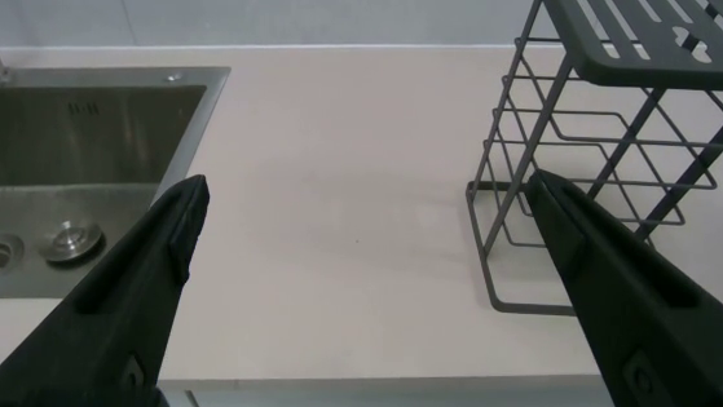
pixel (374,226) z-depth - 403 millimetres.
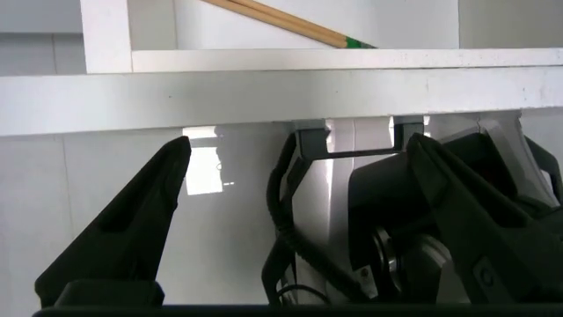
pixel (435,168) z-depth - 107 millimetres.
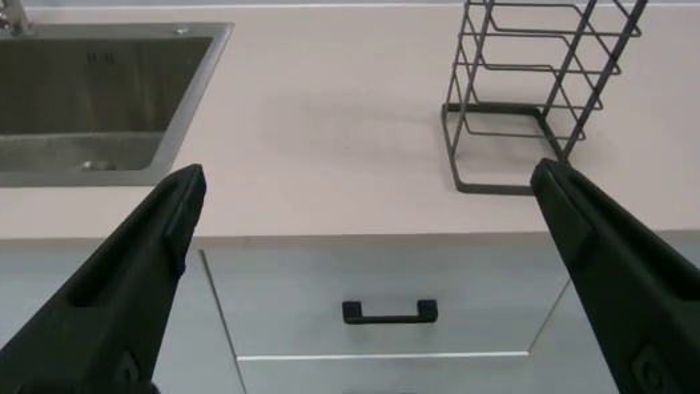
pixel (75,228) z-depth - 370 millimetres.
